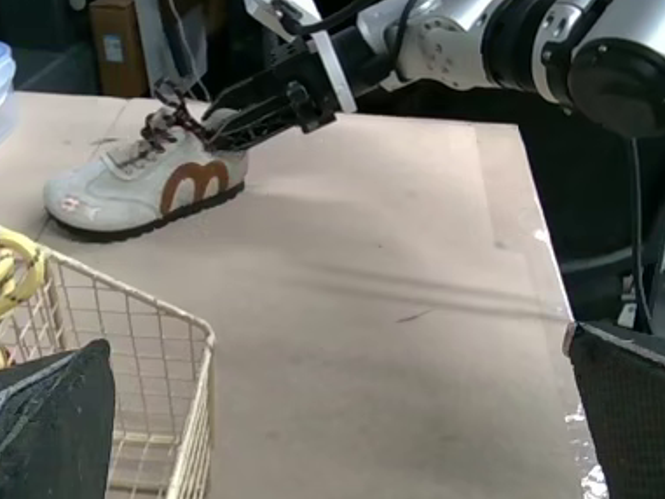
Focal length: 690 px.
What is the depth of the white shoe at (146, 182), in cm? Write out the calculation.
Actual size ≈ 6.4 cm
Opposite edges: (122, 146), (171, 220)
Size in pixels = √((171 − 122)² + (220 − 146)²) = 89 px
Distance from the camera = focal length × actual size / size in pixels = 690 × 6.4 / 89 = 49.6 cm
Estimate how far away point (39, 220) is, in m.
0.529
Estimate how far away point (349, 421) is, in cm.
37.8
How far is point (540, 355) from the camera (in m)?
0.422
